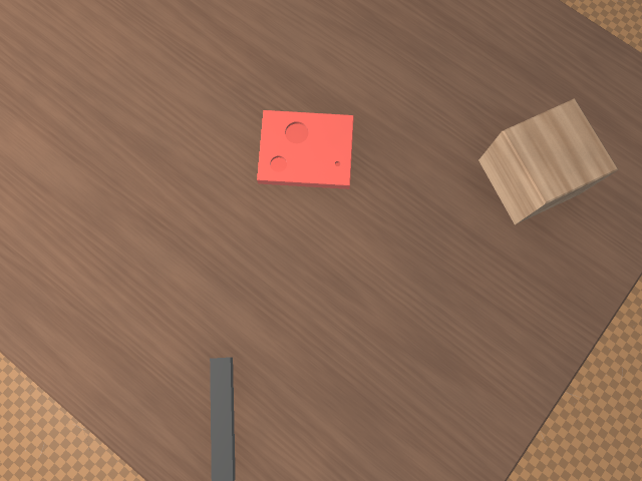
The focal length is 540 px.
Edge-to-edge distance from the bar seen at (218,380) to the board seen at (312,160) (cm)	13.4 centimetres
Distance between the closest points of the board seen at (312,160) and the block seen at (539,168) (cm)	10.1 centimetres
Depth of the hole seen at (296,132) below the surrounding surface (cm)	0.4 centimetres
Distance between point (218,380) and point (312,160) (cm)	17.7 centimetres
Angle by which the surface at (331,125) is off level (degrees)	0°
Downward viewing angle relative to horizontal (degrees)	78°
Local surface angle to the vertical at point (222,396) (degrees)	90°
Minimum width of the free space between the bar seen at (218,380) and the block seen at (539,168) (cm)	23.6 centimetres
